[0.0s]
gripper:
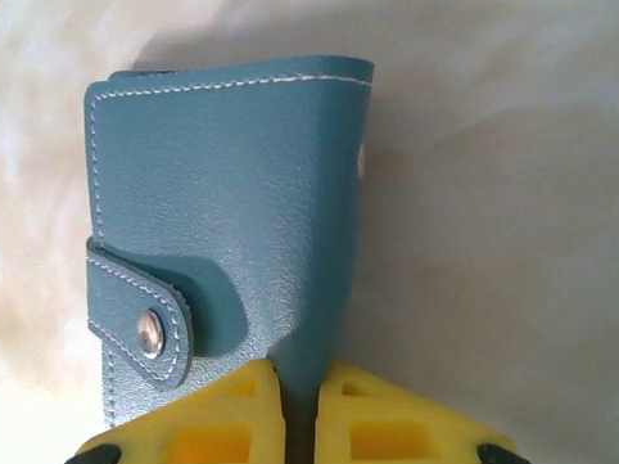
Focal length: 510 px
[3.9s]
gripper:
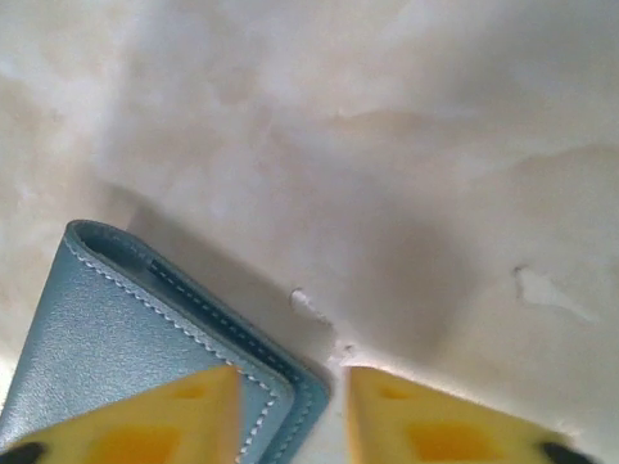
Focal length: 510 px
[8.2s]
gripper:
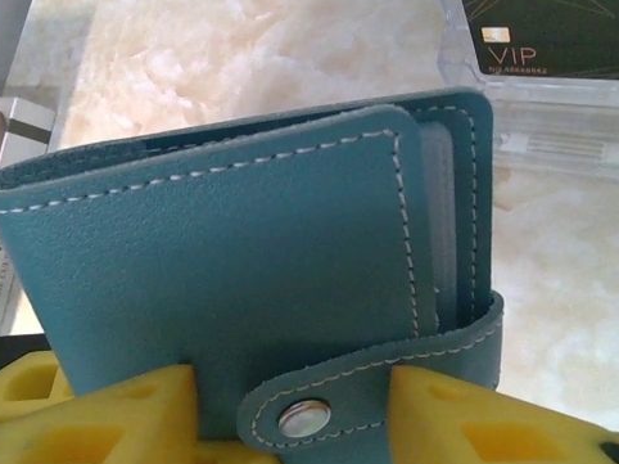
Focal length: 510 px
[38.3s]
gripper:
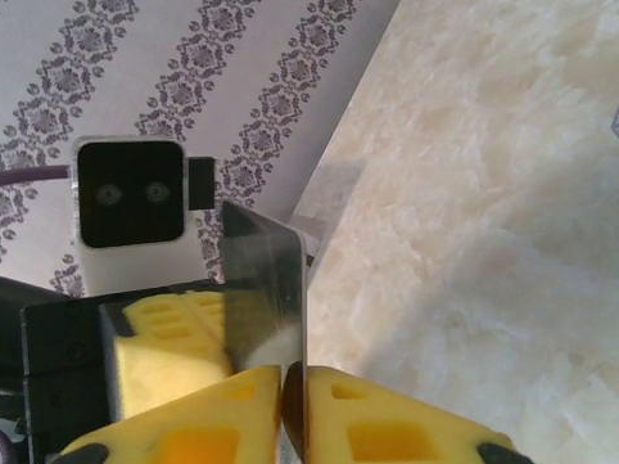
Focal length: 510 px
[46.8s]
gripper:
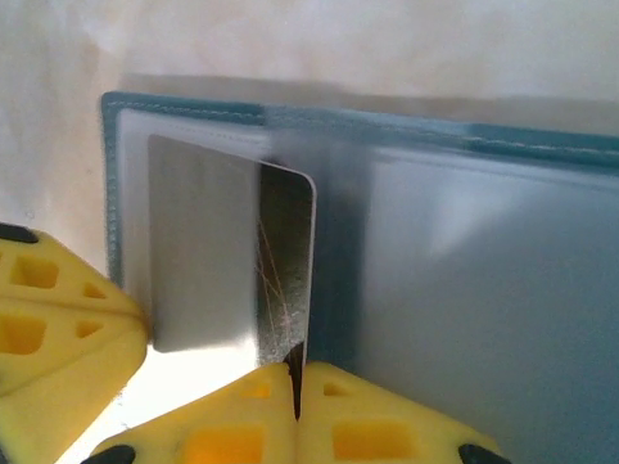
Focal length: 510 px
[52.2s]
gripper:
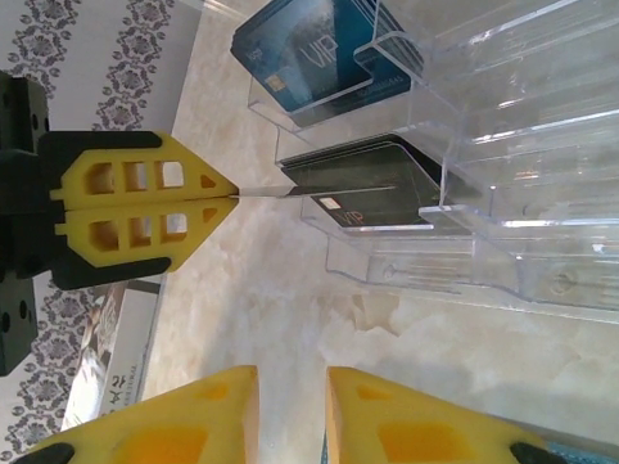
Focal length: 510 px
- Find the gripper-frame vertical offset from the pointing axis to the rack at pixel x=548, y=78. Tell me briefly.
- It's 2.4 centimetres up.
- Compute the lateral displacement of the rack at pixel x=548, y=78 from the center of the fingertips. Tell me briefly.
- It comes to 11.6 centimetres to the right.
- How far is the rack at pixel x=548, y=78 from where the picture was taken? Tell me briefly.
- About 22.5 centimetres.
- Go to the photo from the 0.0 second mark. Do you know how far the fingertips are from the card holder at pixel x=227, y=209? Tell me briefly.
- Estimated at 3.6 centimetres.
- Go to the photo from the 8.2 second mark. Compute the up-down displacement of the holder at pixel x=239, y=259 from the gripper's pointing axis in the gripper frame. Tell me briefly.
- About 3.1 centimetres up.
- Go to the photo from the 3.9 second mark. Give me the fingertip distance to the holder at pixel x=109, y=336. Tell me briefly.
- The holder at pixel x=109, y=336 is 5.4 centimetres away.
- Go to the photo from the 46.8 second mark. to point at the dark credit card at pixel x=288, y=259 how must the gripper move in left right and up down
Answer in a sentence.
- The move is 0.1 centimetres to the left and 1.9 centimetres up.
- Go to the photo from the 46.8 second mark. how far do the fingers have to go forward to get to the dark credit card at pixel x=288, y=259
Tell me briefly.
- Something like 1.5 centimetres.
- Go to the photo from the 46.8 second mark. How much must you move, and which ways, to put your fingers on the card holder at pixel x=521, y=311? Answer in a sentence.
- Move 3.5 centimetres to the right, 2.4 centimetres up and 0.7 centimetres back.
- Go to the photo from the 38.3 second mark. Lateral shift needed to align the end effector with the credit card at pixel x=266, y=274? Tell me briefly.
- It's 0.5 centimetres to the left.
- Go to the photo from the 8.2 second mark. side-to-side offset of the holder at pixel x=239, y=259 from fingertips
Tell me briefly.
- Probably 0.8 centimetres to the left.
